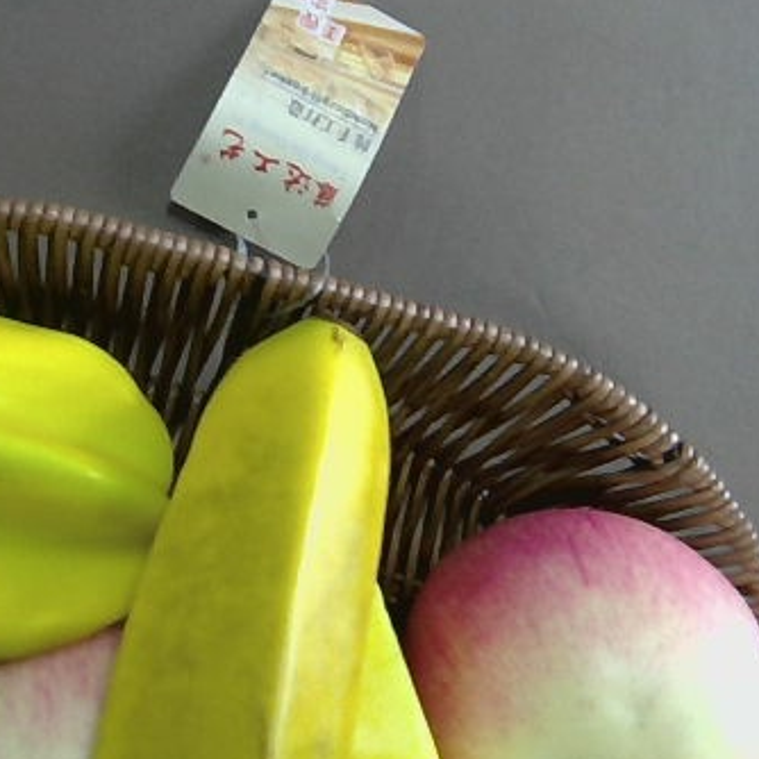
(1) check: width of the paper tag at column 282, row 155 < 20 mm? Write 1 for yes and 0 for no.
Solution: 0
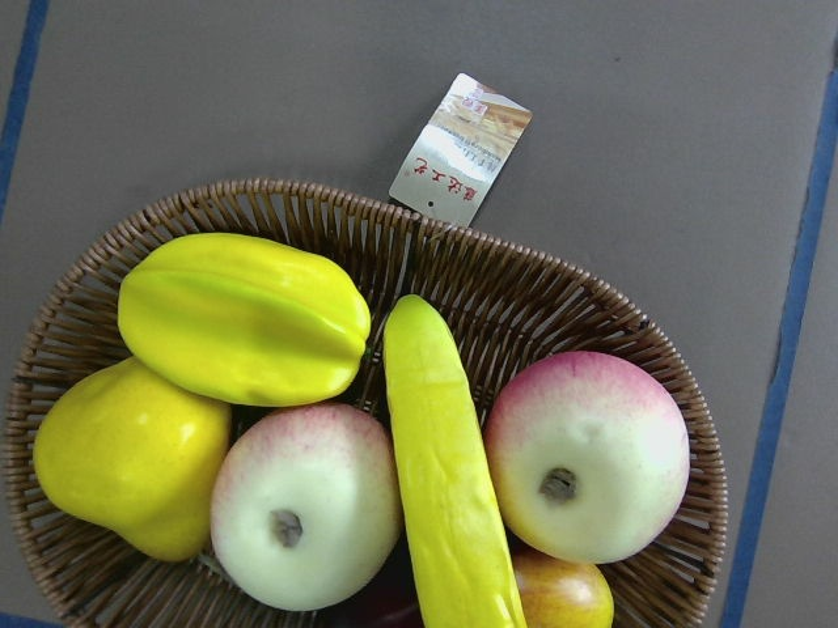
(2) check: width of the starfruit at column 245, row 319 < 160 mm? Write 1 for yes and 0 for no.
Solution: 1
